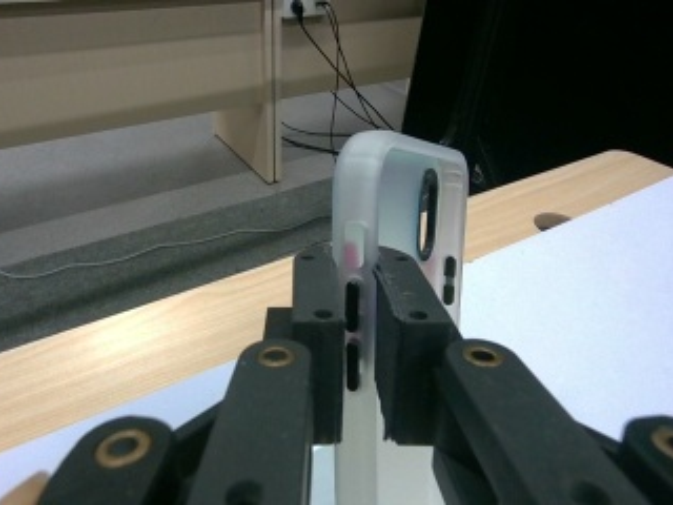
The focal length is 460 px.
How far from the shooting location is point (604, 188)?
0.54m

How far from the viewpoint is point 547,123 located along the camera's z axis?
126.6cm

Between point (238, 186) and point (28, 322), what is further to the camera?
point (238, 186)

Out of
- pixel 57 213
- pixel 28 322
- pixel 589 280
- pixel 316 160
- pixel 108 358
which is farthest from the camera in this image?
pixel 316 160

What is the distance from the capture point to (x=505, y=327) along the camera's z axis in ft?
1.06

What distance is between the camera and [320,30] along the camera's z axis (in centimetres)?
149.8

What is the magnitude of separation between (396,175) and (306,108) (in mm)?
2255

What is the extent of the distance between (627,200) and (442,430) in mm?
495

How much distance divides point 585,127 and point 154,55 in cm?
119.0

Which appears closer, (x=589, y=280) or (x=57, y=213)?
(x=589, y=280)

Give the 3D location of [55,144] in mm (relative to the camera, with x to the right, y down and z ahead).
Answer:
(-1243, -479, 1948)

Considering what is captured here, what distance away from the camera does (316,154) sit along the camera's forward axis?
2002 mm

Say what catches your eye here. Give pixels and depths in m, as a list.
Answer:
- translucent phone case (398, 211): 0.132 m

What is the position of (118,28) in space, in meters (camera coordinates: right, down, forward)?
(-0.593, -0.610, 1.206)

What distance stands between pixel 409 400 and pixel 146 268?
1.40 meters

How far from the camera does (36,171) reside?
5.767ft

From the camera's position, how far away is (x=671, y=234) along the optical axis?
17.05 inches

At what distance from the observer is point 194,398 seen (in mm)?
263
